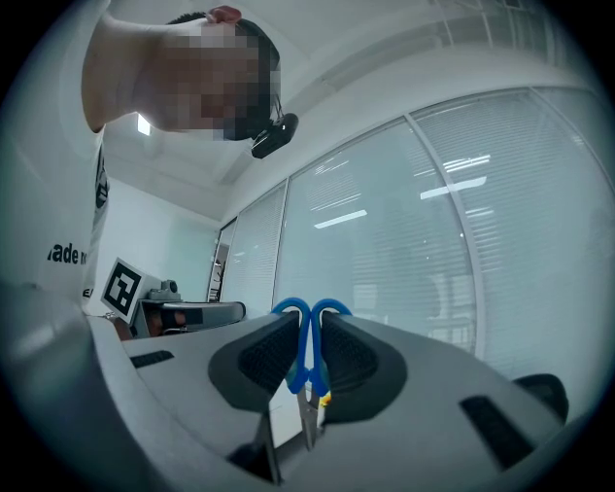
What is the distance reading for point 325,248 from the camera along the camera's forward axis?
2.645ft

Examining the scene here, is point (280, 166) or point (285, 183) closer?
point (285, 183)

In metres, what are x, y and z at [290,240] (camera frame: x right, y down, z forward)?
(-0.116, -0.037, 1.021)

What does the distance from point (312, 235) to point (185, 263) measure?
2.32 metres

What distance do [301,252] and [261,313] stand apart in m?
0.56

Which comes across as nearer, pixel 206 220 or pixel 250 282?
pixel 250 282

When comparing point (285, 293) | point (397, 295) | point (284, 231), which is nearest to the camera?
point (397, 295)

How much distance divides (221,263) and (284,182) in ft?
6.23

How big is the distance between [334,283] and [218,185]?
3046 mm

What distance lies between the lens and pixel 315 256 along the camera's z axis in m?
0.84

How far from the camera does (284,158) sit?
1.47 meters

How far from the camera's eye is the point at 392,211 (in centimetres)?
60.5

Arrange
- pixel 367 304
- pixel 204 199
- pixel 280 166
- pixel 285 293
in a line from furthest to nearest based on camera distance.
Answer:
pixel 204 199 → pixel 280 166 → pixel 285 293 → pixel 367 304

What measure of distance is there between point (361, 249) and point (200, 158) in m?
3.07

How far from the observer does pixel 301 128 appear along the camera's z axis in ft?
4.75

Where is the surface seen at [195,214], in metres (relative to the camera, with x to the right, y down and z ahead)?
(-1.959, -0.545, 2.186)

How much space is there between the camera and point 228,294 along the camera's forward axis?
4.867 feet

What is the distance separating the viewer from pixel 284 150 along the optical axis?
5.092ft

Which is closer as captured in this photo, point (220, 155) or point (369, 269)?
point (369, 269)

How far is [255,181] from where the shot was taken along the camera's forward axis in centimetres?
186.1

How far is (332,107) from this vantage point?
1.18 m

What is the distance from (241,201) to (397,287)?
6.997ft

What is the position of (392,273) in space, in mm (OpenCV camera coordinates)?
(344, 114, 545)
